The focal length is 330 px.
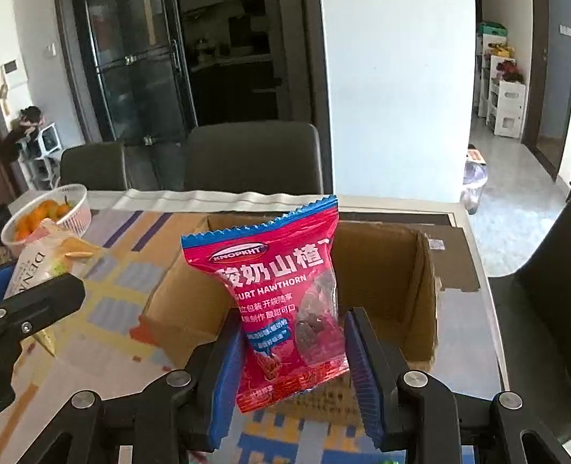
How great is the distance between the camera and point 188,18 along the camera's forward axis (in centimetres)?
322.5

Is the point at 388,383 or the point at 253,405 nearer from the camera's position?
the point at 388,383

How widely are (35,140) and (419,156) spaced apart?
2.28m

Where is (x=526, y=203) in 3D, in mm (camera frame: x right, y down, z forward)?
(1666, -196, 1831)

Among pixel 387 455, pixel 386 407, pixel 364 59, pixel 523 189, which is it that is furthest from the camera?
pixel 523 189

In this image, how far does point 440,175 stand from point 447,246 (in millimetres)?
972

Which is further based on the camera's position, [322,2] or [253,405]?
[322,2]

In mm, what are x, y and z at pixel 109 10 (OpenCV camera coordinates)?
(-1014, -1246, 1358)

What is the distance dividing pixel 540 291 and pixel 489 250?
1068 millimetres

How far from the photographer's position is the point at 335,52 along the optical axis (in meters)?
1.15

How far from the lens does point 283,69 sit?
1.51 meters

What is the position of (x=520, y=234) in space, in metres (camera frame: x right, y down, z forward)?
(1.387, 0.020, 1.587)

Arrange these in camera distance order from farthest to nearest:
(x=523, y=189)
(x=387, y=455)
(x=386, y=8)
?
(x=523, y=189), (x=386, y=8), (x=387, y=455)

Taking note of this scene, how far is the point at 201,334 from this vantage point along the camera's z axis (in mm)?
233

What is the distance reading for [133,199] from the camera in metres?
0.78

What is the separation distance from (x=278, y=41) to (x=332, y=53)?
41.5cm

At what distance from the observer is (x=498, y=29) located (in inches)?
104.09

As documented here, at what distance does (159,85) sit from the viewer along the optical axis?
158.8 centimetres

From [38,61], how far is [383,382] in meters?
2.48

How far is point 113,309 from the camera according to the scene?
46.6 cm

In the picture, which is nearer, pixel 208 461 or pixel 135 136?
pixel 208 461

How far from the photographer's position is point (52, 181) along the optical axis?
182.3 cm

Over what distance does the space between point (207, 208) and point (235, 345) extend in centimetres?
62.2
